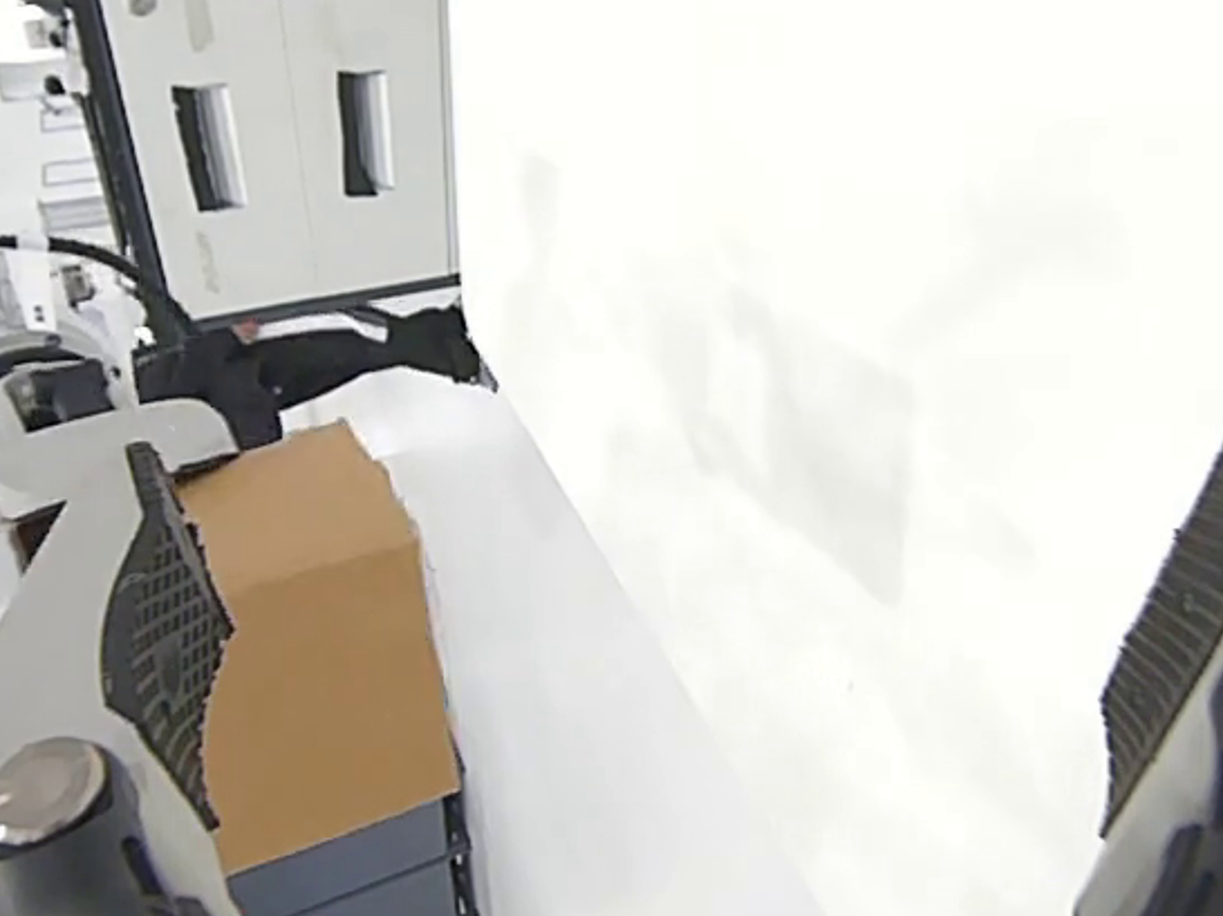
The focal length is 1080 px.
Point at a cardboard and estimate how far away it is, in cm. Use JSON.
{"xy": [330, 733], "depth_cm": 26.1}
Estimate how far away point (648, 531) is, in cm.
55.0
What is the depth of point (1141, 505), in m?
0.261
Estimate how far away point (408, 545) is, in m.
0.258
